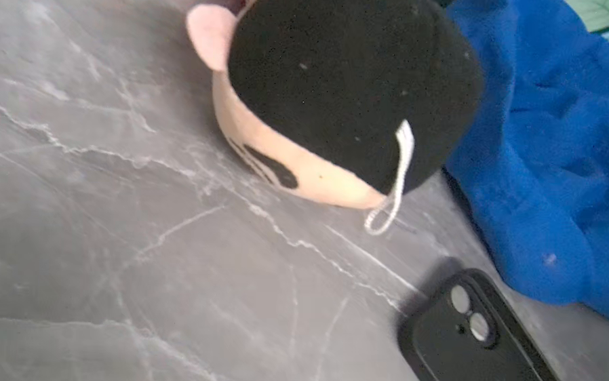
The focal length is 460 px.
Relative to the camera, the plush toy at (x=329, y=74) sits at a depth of 0.196 meters.
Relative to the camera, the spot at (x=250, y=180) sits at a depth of 0.255 meters.
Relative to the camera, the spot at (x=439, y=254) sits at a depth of 0.315 meters.
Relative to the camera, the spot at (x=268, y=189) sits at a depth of 0.260 meters.
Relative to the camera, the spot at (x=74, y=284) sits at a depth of 0.174 meters.
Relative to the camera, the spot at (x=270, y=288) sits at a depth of 0.232 meters.
